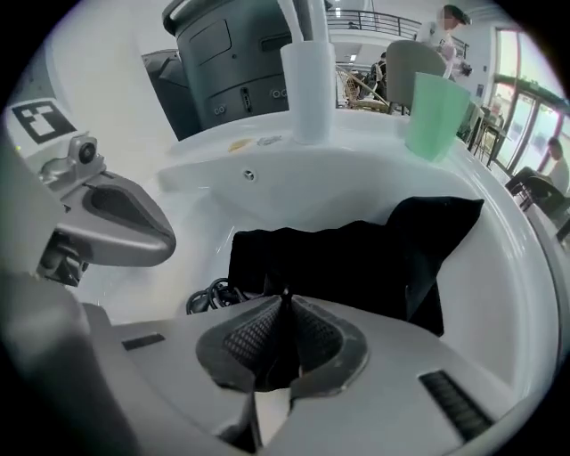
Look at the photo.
Query: Judge whether point (372,116) lies more than 34 centimeters away from the camera. Return JSON.
Result: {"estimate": false}
Query: i need the depth for point (226,129)
[centimeters] Return JSON.
Result: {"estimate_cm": 22.5}
Query: what is distance between point (228,134) and point (185,173)
[centimeters] Return JSON.
Result: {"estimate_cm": 11.7}
Query: Who's closer to the camera, point (185,173) or point (266,158)? Return JSON.
Result: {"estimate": "point (266,158)"}
Query: Which of the two, point (275,229) or point (396,175), is further from the camera? Return JSON.
Result: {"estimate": "point (275,229)"}
Query: Given 10 centimeters, is point (228,134) nearer the camera than that? Return JSON.
Result: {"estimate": false}
